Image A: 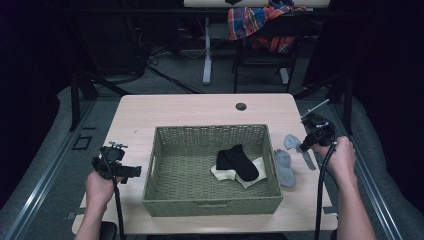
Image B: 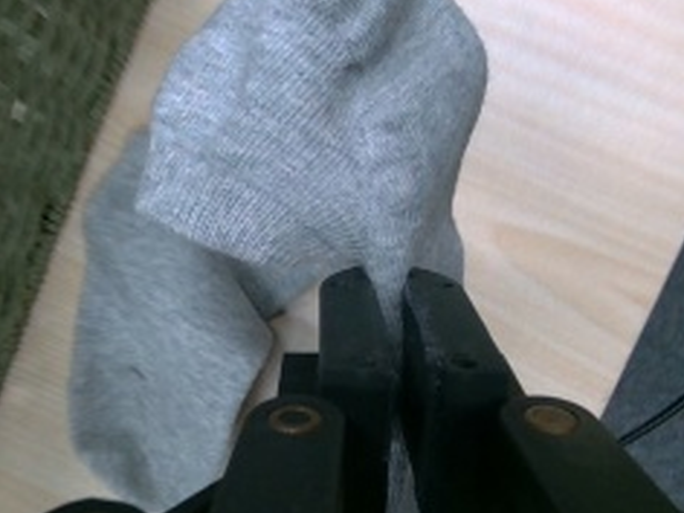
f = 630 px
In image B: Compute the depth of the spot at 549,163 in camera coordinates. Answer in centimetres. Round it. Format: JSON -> {"estimate_cm": 21}
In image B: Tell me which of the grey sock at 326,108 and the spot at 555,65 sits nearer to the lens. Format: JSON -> {"estimate": "grey sock at 326,108"}
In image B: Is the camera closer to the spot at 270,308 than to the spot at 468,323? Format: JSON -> {"estimate": false}
